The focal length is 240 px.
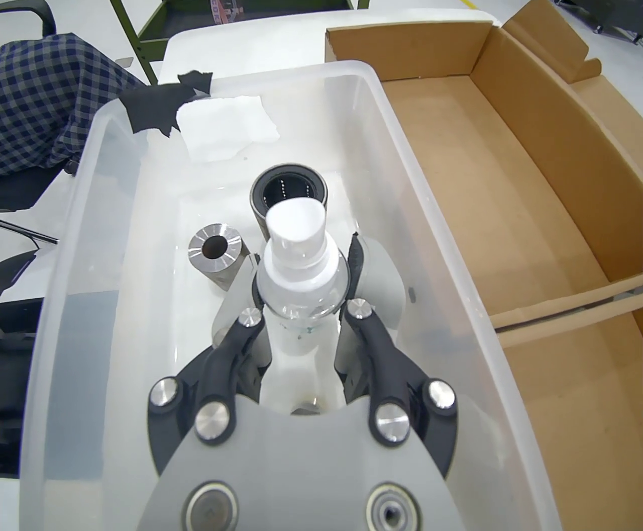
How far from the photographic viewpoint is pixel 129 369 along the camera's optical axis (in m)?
0.154

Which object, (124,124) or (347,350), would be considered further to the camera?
(124,124)

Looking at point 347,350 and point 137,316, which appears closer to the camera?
point 347,350

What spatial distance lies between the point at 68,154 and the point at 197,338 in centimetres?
49.3

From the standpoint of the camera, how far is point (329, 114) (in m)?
0.188

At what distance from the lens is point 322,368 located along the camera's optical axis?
7.02 inches

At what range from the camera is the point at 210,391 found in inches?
2.50

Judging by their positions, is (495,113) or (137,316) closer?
(137,316)

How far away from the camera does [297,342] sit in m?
0.185

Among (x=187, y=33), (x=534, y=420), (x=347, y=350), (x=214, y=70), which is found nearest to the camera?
(x=347, y=350)

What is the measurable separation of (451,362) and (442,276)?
0.042 meters

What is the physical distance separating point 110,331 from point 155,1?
110.71 inches

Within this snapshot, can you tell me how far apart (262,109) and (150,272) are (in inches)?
6.28

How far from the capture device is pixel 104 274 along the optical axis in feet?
0.466

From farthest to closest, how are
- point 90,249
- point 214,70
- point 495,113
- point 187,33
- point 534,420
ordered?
point 187,33, point 214,70, point 495,113, point 534,420, point 90,249

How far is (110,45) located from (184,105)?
2195mm

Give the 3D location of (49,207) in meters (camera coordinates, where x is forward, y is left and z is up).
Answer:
(0.905, 1.068, 0.195)

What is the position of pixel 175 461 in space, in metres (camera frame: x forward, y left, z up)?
(0.049, 0.030, -0.045)

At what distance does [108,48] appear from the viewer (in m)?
1.412

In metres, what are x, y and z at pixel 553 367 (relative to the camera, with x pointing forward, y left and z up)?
(0.168, -0.187, -0.087)

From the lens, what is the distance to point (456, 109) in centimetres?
28.0

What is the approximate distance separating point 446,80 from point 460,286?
0.341 meters

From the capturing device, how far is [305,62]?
0.332 metres
